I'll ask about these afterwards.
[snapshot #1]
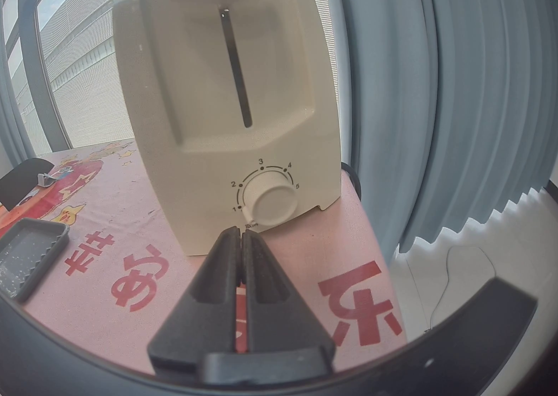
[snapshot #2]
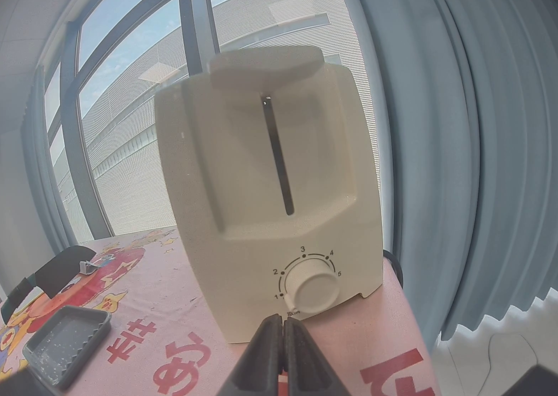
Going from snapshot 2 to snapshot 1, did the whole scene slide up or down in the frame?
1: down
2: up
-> 2
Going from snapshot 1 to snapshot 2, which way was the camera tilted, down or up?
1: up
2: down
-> 1
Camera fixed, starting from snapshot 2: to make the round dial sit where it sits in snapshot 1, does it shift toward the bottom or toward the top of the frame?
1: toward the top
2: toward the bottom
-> 1
